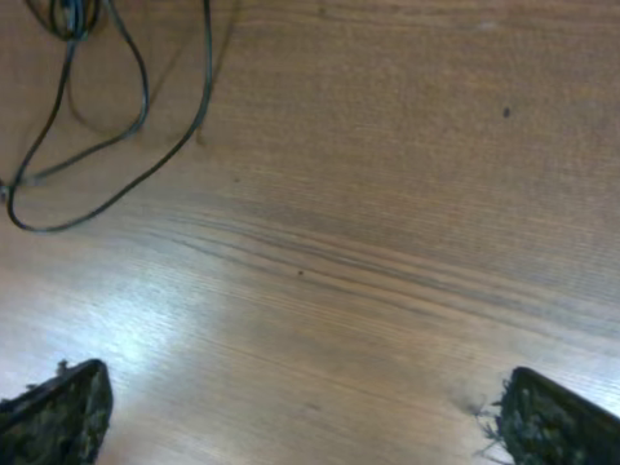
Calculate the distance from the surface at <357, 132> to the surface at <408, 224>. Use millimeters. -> 66 mm or so.
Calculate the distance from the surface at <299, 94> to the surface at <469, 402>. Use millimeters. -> 227 mm or so.
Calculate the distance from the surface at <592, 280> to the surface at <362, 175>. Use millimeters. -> 144 mm or so.
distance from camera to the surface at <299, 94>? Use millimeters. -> It's about 270 mm away.
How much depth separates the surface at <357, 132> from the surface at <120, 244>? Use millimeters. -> The surface at <120, 244> is 81 mm farther back.
